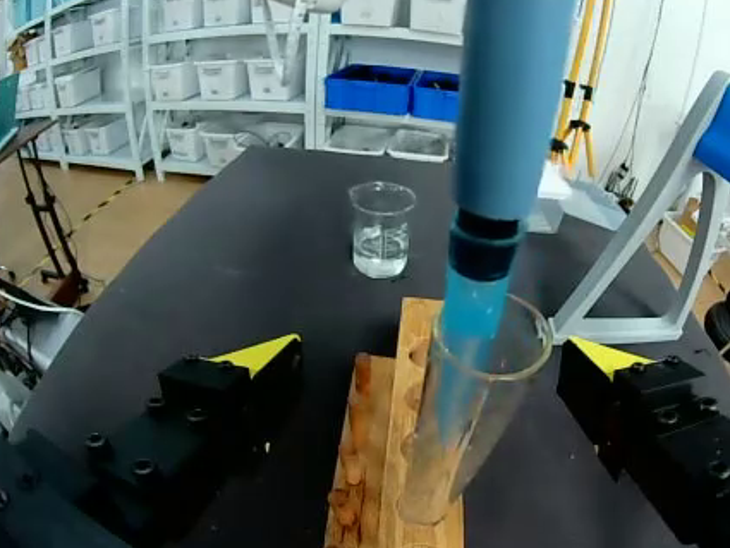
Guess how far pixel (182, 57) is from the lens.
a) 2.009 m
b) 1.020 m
a) 2.009 m
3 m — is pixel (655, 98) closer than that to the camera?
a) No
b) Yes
b) Yes
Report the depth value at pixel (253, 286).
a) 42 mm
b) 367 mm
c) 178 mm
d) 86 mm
b) 367 mm
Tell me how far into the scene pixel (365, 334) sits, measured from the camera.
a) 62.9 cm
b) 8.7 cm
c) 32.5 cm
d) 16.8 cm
c) 32.5 cm
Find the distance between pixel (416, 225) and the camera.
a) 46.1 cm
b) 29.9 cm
a) 46.1 cm
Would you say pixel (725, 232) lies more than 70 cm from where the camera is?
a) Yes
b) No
a) Yes
